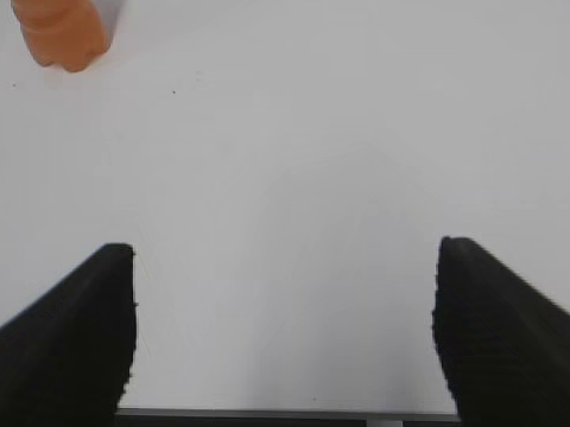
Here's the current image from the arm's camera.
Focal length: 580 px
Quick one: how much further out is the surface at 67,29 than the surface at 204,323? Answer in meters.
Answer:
0.075 m.
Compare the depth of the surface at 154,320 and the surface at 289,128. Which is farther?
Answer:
The surface at 289,128.
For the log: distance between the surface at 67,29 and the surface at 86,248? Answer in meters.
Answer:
0.174 m.
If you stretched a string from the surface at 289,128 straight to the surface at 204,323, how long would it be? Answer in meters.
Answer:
0.160 m.
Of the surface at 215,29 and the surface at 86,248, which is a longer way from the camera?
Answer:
The surface at 215,29.
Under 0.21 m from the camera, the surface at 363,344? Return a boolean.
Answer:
False
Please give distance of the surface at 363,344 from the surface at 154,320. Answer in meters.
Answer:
0.127 m.
